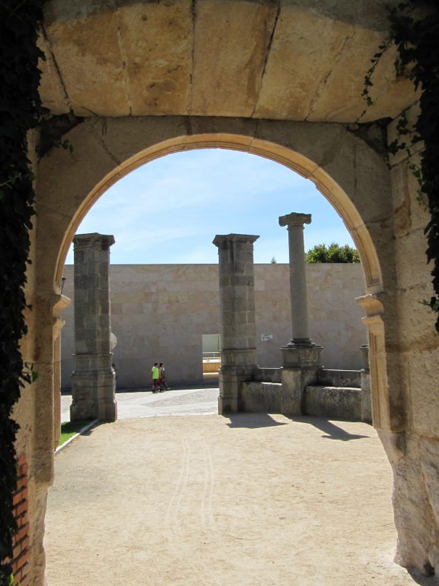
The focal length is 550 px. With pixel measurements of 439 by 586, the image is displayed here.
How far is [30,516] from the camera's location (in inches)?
125

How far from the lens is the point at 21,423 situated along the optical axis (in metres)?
3.03

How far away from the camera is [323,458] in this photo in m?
7.04

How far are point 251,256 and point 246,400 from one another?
336 centimetres

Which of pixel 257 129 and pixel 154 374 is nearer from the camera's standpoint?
pixel 257 129

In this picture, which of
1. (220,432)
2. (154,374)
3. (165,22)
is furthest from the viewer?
(154,374)

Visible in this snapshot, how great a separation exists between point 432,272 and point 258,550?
2440 mm

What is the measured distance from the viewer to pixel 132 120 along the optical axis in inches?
143

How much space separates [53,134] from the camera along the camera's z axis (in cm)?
354

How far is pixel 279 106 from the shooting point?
3587 millimetres

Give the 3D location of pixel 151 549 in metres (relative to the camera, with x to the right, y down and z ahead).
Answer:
(-0.51, 1.91, 4.09)

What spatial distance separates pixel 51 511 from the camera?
517cm

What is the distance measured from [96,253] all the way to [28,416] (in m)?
8.97

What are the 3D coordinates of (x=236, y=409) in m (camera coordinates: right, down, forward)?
(0.38, 2.59, 12.15)

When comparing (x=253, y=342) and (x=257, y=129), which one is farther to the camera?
(x=253, y=342)

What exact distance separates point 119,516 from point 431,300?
3.43m

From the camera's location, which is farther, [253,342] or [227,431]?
[253,342]

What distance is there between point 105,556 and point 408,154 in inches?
137

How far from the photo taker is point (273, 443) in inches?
323

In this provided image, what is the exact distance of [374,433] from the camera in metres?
8.60

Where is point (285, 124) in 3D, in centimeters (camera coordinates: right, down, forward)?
(46, -116, 376)

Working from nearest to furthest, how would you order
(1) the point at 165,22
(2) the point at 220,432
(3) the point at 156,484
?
(1) the point at 165,22 < (3) the point at 156,484 < (2) the point at 220,432

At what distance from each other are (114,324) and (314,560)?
15851 millimetres
